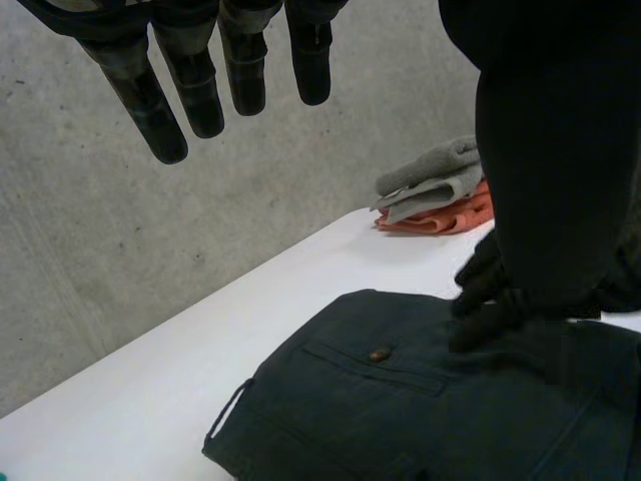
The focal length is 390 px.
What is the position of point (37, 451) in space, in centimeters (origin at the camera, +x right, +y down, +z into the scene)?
(-30.8, 22.6, 42.4)

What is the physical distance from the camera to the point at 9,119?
0.556 metres

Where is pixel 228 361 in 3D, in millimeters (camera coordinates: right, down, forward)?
(-110, 140, 468)

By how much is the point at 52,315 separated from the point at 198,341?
23.6cm

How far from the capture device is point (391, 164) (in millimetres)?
1132

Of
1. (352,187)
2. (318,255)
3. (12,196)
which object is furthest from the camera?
(352,187)

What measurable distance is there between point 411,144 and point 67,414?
1.056 meters

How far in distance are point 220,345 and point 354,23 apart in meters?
0.911

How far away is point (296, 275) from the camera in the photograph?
0.687 metres

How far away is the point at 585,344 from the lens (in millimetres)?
281

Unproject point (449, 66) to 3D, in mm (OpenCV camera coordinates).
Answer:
(440, -611, 1347)

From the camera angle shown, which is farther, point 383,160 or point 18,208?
point 383,160

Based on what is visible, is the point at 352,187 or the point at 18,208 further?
the point at 352,187

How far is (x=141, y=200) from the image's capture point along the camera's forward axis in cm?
67.6

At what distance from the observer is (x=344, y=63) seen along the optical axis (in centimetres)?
100.8

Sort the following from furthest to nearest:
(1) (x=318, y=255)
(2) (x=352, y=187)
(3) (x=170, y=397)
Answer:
(2) (x=352, y=187), (1) (x=318, y=255), (3) (x=170, y=397)

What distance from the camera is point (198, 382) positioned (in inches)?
17.45

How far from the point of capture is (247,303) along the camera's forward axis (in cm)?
63.4

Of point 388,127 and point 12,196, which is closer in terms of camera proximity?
point 12,196

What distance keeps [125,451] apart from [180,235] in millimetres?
419

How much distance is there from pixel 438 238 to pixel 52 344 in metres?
0.609

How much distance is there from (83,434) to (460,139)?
607 millimetres

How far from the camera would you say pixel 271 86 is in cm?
85.9
